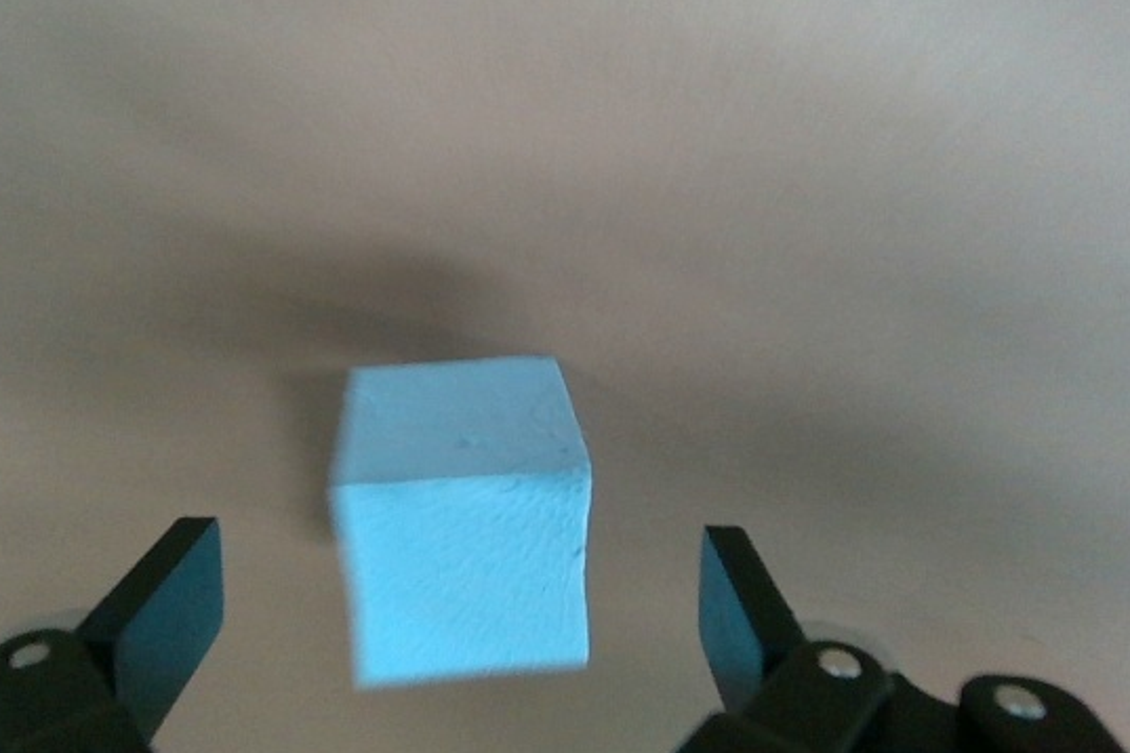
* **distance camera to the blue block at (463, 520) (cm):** 15.4
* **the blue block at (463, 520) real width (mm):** 48
